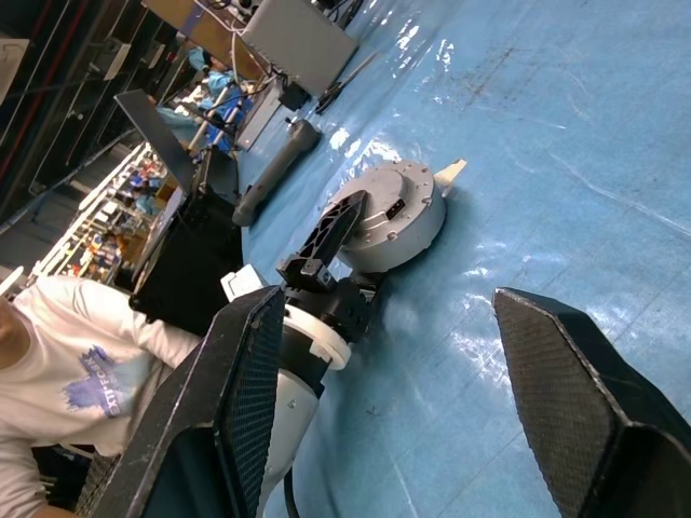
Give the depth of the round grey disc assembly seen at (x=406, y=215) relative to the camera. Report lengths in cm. The depth is 28.6 cm.
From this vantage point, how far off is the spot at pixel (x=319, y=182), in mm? I'd say 558 mm.
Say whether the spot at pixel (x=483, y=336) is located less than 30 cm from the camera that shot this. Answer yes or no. yes
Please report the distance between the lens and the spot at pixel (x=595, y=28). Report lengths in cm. That's 28.2 cm.
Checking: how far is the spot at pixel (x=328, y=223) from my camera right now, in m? Around 0.293 m.
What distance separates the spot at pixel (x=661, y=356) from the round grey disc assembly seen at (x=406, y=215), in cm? Just about 16.2 cm.
